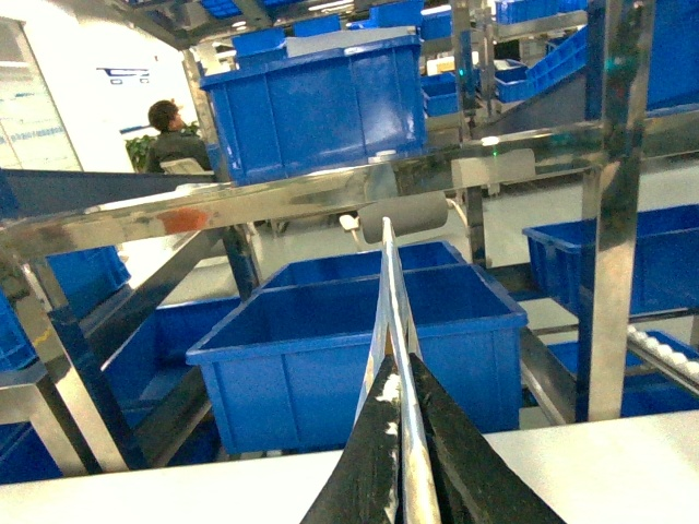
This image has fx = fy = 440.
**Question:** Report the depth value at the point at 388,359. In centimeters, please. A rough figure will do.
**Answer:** The z-distance from the camera to the point at 388,359 is 9 cm.

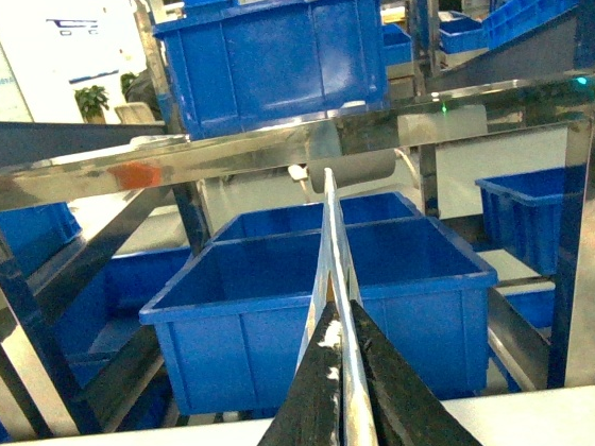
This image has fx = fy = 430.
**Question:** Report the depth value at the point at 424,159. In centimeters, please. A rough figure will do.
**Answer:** The z-distance from the camera to the point at 424,159 is 112 cm.

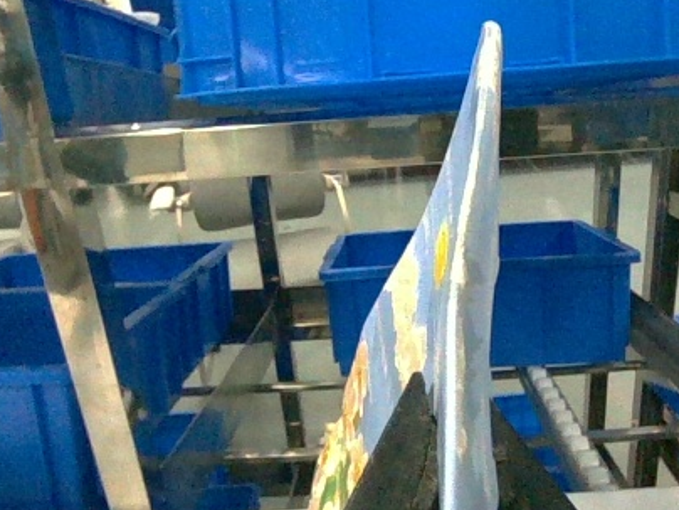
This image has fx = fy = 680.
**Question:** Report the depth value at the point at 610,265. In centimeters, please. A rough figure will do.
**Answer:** The z-distance from the camera to the point at 610,265 is 96 cm.

